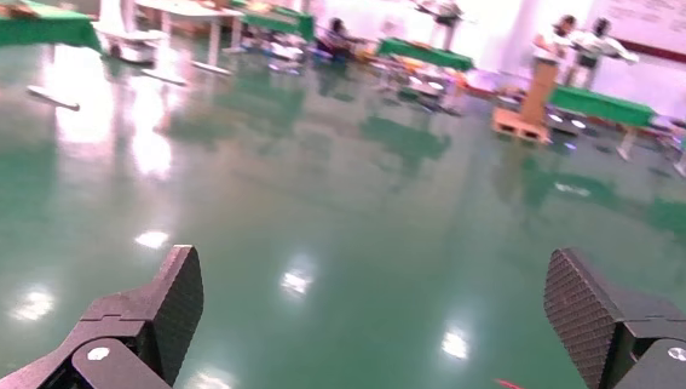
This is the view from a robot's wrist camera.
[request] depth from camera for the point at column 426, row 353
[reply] ~1978 mm
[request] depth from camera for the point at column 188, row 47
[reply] ~5793 mm
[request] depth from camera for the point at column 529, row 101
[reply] ~5238 mm
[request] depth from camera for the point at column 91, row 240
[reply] ~2232 mm
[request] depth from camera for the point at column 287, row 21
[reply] ~6093 mm
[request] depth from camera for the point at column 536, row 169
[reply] ~4152 mm
